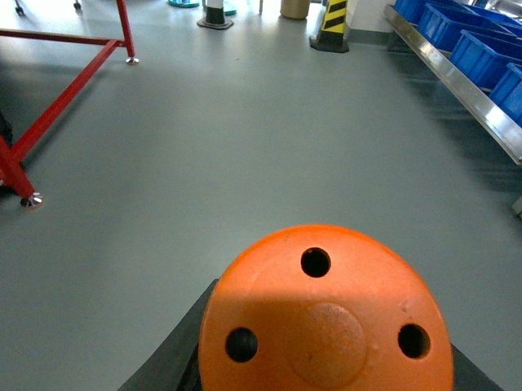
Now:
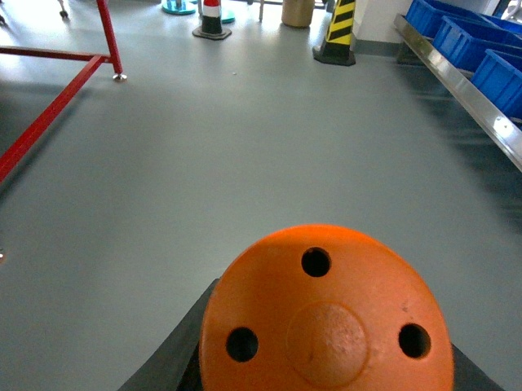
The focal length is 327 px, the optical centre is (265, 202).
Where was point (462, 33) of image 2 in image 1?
[442, 18]
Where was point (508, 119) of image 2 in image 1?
[478, 89]
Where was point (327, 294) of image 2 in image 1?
moved
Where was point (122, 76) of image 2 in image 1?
[135, 59]
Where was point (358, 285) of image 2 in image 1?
moved
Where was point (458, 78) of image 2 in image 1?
[439, 57]
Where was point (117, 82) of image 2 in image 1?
[129, 65]
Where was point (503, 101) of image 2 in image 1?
[475, 73]
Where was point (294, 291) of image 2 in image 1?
moved
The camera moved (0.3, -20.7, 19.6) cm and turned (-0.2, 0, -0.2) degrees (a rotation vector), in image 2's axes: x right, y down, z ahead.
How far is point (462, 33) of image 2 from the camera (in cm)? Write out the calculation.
In image 1: (442, 18)
Lens distortion: small
With the camera's turn undone = (442, 18) rotated by (0.2, 0, 0.2) degrees = (443, 17)
Disparity in x = 443 - 462 = -19 px
Pixels from centre = 443 - 265 = 178 px
Depth = (focal length × move right - pixels from centre × move ahead) / disparity = (327 × 0.3 - 178 × 19.6) / (-19) = (98.1 - 3488.8) / (-19) = -3390.7 / (-19) = 178.5 cm
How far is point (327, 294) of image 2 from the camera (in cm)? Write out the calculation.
In image 1: it moved, so can't triangulate
Estimated depth ≈ 7.4 cm
